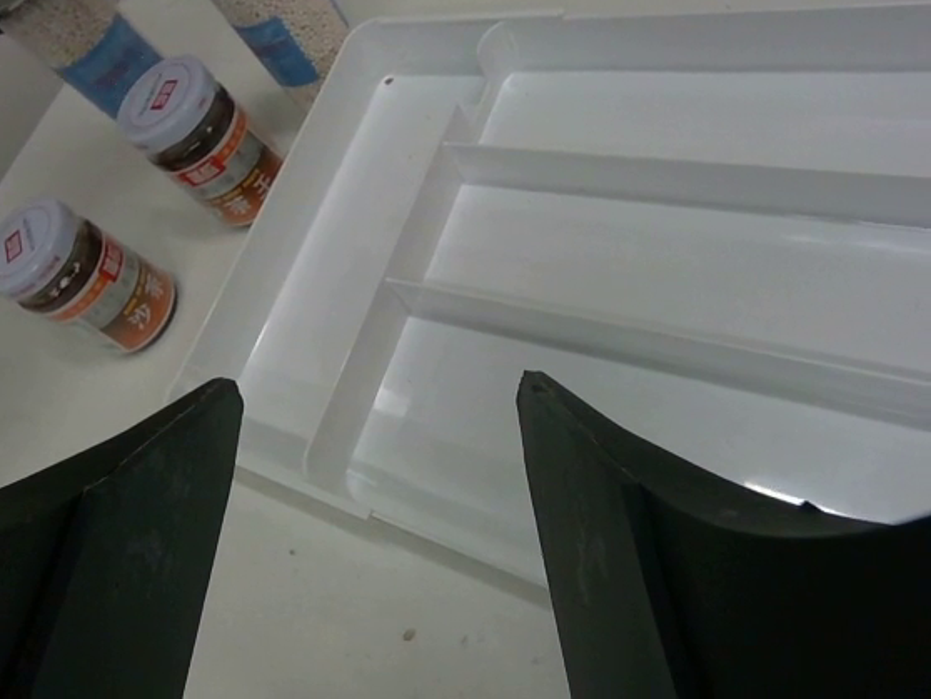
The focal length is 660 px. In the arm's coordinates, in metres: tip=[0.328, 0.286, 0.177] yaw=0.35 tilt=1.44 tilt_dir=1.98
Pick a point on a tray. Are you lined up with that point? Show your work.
Tray: pixel (666, 214)
Going straight down, the gripper lands at: (547, 528)
Offset right in the image: about 0.075 m
Offset up in the image: about 0.132 m
Image right, in the arm's axes = (cos(yaw), sin(yaw)) = (cos(0.35), sin(0.35)) = (0.939, 0.343)
Image up, in the arm's axes = (-sin(yaw), cos(yaw)) = (-0.343, 0.939)
Move = offset right * image right + offset up * image up = 0.075 * (0.939, 0.343) + 0.132 * (-0.343, 0.939) = (0.025, 0.150) m
New position = tip + move = (0.328, 0.286) + (0.025, 0.150) = (0.353, 0.436) m
Length of the move = sqrt(0.025^2 + 0.150^2) = 0.152 m
Lined up (within 0.02 m)? 0.152 >= 0.02, so no
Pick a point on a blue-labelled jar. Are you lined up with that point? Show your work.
Blue-labelled jar: pixel (54, 15)
Going straight down, the gripper lands at: (547, 528)
Offset right in the image: about -0.208 m
Offset up in the image: about 0.268 m
Image right, in the arm's axes = (cos(yaw), sin(yaw)) = (cos(0.35), sin(0.35)) = (0.939, 0.343)
Image up, in the arm's axes = (-sin(yaw), cos(yaw)) = (-0.343, 0.939)
Move = offset right * image right + offset up * image up = -0.208 * (0.939, 0.343) + 0.268 * (-0.343, 0.939) = (-0.287, 0.180) m
New position = tip + move = (0.328, 0.286) + (-0.287, 0.180) = (0.041, 0.466) m
Length of the move = sqrt((-0.287)^2 + 0.180^2) = 0.339 m
Lined up (within 0.02 m)? 0.339 >= 0.02, so no
